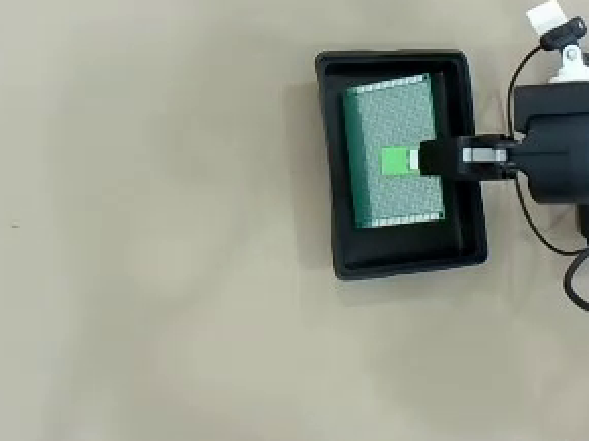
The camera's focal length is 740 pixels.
Looking at this photo, what's the depth of the point at (433, 344)? Answer: about 63.7cm
what depth is the point at (45, 413) at Answer: about 57.0cm
How far do you reckon the point at (352, 29) is from the point at (45, 413)? Answer: about 42.0cm
